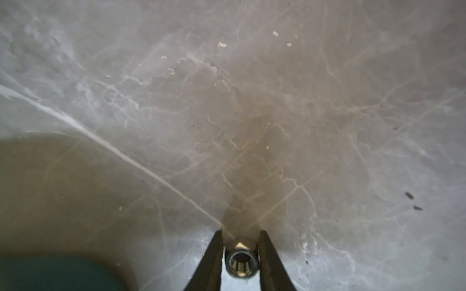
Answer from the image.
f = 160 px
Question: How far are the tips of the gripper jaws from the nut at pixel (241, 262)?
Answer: 1.4 centimeters

